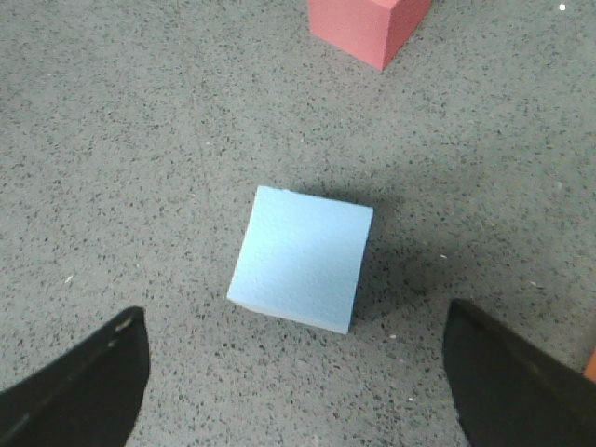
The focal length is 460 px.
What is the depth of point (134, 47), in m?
0.342
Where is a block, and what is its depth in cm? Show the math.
Pixel: (296, 272)
Endpoints: (243, 242), (359, 271)
Apparent size = sqrt((359 - 243)**2 + (271 - 242)**2) = 120 px
True size ~ 5.8 cm
Distance from the camera = focal length * true size / apparent size = 460 * 5.8 / 120 = 22.2 cm
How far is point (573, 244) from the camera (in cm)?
27.1
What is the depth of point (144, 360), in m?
0.106
